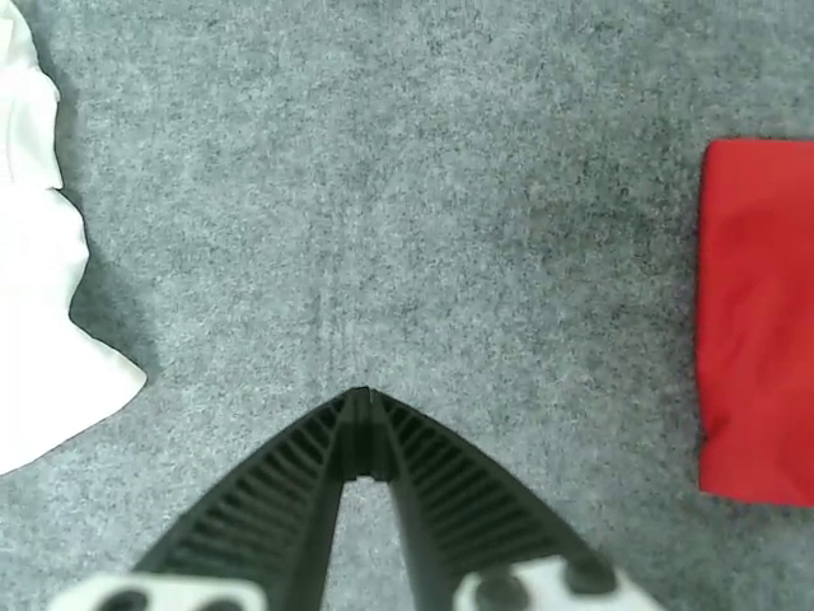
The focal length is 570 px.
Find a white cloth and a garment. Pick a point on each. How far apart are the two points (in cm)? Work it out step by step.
White cloth: at (64, 381), depth ≈ 25.0 cm
Garment: at (756, 223), depth ≈ 24.2 cm
Difference across the image ≈ 30.3 cm
Depth difference = 25.0 - 24.2 = 0.8 cm
Total distance = √(difference across the image² + depth difference²) = √(30.3² + 0.8²) = 30.3 cm
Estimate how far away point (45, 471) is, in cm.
27.5
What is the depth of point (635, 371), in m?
0.25
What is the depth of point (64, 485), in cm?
27.4
